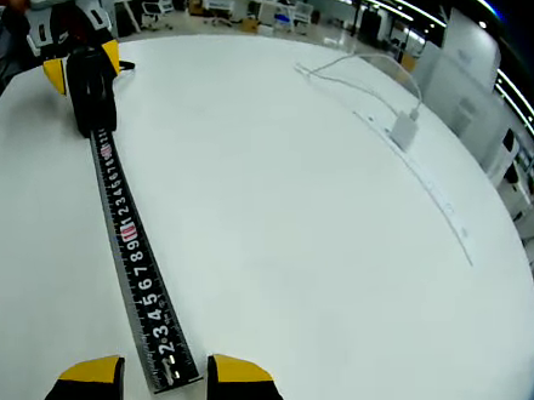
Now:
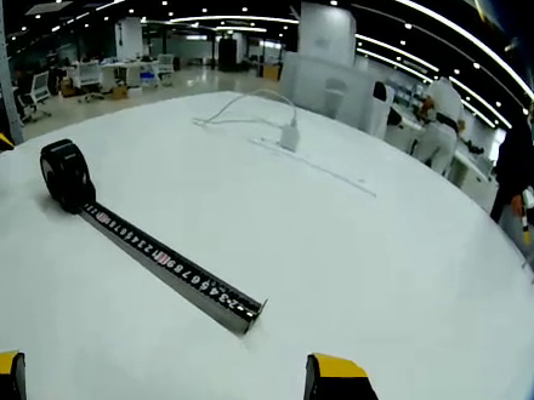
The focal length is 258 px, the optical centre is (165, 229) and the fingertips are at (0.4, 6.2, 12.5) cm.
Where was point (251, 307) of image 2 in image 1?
[183, 368]
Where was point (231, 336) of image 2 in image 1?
[145, 390]
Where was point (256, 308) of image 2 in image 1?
[188, 372]
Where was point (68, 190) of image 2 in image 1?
[84, 107]
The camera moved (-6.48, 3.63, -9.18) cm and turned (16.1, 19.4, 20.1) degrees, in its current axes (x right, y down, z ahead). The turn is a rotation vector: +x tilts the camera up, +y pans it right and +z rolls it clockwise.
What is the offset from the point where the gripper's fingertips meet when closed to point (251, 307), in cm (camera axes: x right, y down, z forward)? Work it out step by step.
In image 1: (183, 368)
Lens distortion: large, but it mostly cancels out here
Corrected for the turn = (183, 368) rotated by (-16.1, -19.4, -20.1) degrees = (163, 478)
Parallax in y = 478 - 307 = 171 px
Pixels from centre = 478 - 229 = 249 px
Depth = (focal length · move down - pixels from centre · move ahead) / parallax = (258 · 3.63 - 249 · (-9.18)) / 171 = (936.54 - (-2285.82)) / 171 = 3222.36 / 171 = 18.8 cm
Right of the camera ≈ 6.8 cm
Down from the camera ≈ 6.2 cm
Offset = (right, down, depth) - fingertips = (6.8, 6.2, 18.8) - (0.4, 6.2, 12.5) = (6.4, 0.0, 6.3) cm
Would closing now pinch that exact spot? no
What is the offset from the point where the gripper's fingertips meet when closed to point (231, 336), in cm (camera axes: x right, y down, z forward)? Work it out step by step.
In image 1: (145, 390)
Lens distortion: large, but it mostly cancels out here
Corrected for the turn = (145, 390) rotated by (-16.1, -19.4, -20.1) degrees = (129, 543)
Parallax in y = 543 - 336 = 207 px
Pixels from centre = 543 - 229 = 314 px
Depth = (focal length · move down - pixels from centre · move ahead) / parallax = (258 · 3.63 - 314 · (-9.18)) / 207 = (936.54 - (-2882.52)) / 207 = 3819.06 / 207 = 18.4 cm
Right of the camera ≈ 5.1 cm
Down from the camera ≈ 8.4 cm
Offset = (right, down, depth) - fingertips = (5.1, 8.4, 18.4) - (0.4, 6.2, 12.5) = (4.7, 2.2, 5.9) cm
Would closing now pinch that exact spot? no
